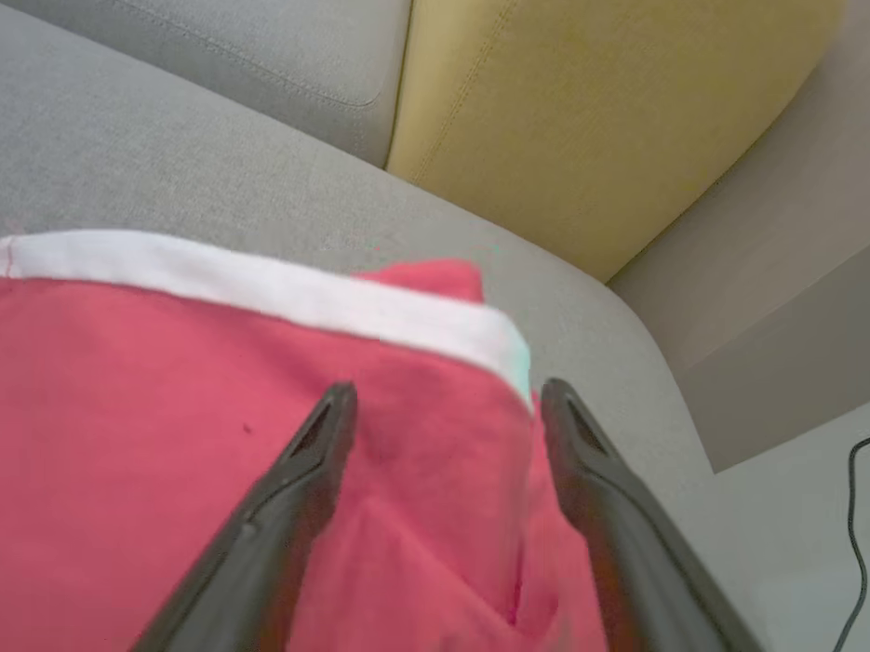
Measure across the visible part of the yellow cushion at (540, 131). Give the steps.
Real size: about 35.8 cm
Edge pixels: (394, 131), (762, 131)
Size in pixels = 762 - 394 = 368 px
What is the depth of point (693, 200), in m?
0.481
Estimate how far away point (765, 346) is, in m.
0.413
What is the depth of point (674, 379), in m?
0.412
